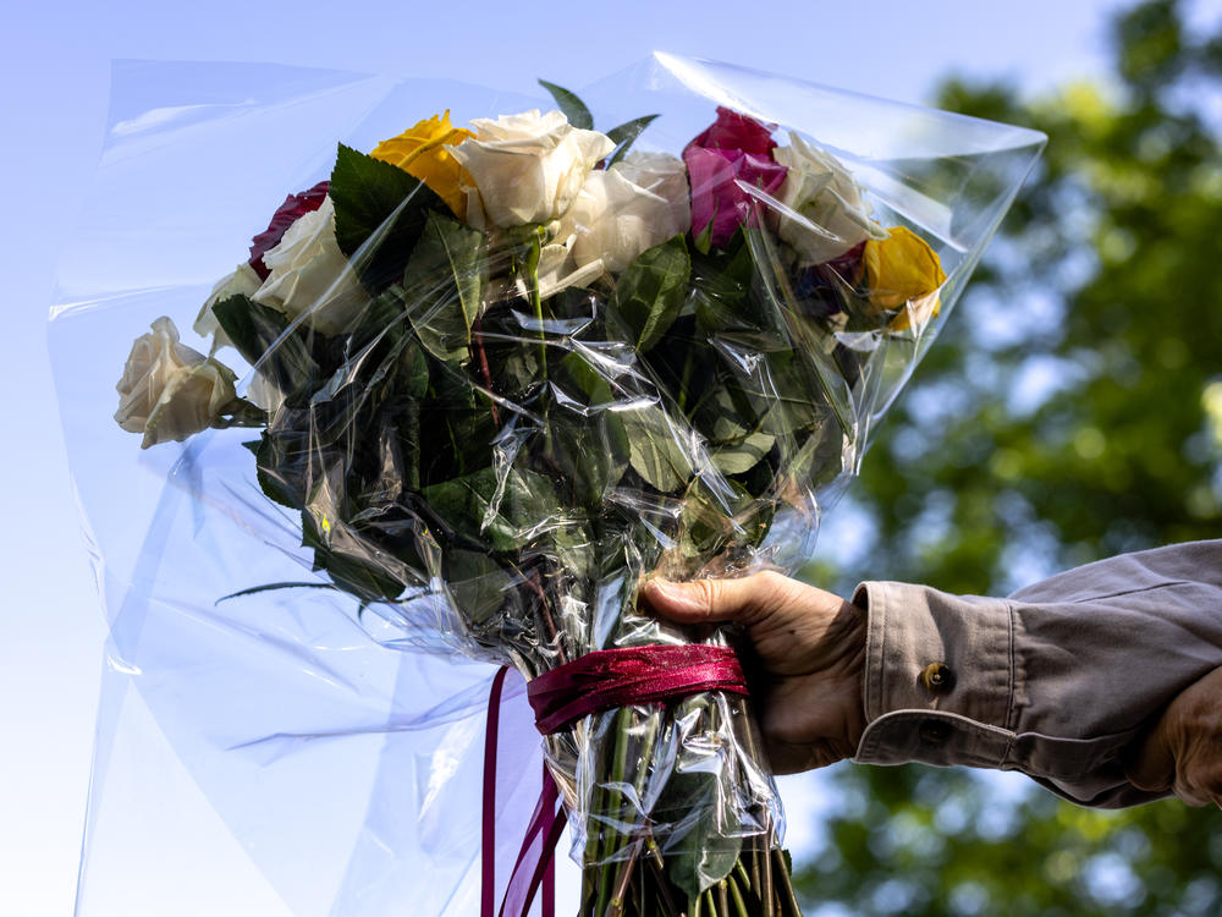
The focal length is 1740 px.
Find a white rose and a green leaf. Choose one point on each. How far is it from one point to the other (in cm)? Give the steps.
White rose: pixel (526, 168), depth ≈ 80.2 cm
Green leaf: pixel (445, 285), depth ≈ 81.6 cm
Difference across the image ≈ 6.5 cm
Depth difference = 81.6 − 80.2 = 1.4 cm
Total distance = √(difference across the image² + depth difference²) = √(6.5² + 1.4²) = 6.6 cm
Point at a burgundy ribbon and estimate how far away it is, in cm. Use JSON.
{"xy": [629, 681], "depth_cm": 81.2}
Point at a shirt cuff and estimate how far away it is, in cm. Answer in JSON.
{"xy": [936, 677], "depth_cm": 91.3}
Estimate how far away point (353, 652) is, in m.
0.90
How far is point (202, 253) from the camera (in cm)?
89.0
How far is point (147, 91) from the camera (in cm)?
91.2
